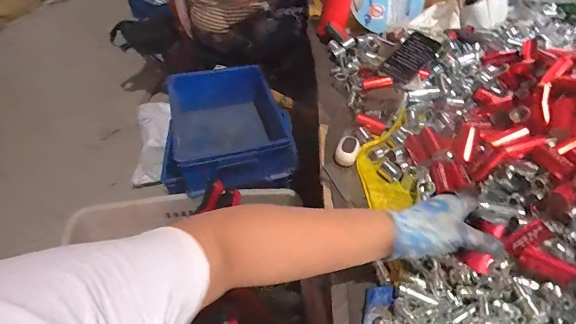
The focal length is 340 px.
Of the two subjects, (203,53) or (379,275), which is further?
(203,53)

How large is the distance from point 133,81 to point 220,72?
0.98 m

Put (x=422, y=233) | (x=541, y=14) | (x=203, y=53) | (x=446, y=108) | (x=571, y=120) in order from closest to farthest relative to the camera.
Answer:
(x=422, y=233), (x=571, y=120), (x=446, y=108), (x=541, y=14), (x=203, y=53)

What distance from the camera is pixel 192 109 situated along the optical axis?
1163 mm

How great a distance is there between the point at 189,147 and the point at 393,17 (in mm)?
719

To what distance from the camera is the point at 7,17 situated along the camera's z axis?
2137 mm

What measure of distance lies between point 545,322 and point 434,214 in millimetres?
188

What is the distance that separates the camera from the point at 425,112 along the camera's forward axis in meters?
0.76

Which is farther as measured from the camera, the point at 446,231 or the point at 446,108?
the point at 446,108

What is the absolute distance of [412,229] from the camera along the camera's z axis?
373 millimetres

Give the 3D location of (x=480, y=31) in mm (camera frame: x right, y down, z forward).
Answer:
(561, -379, 986)

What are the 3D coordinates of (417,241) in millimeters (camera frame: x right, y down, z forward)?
(142, 87, 372)

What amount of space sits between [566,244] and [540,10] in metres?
0.92

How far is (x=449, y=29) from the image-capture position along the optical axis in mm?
869

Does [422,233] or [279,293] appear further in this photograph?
[279,293]

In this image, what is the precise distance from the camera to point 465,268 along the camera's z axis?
0.48 metres

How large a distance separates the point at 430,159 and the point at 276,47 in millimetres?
1381

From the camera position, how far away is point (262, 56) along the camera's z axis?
70.03 inches

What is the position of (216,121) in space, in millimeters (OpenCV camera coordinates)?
(-234, -134, 1116)

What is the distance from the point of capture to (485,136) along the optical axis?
0.62 metres

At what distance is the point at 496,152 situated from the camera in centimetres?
56.5

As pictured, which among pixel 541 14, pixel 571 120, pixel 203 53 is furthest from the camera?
pixel 203 53
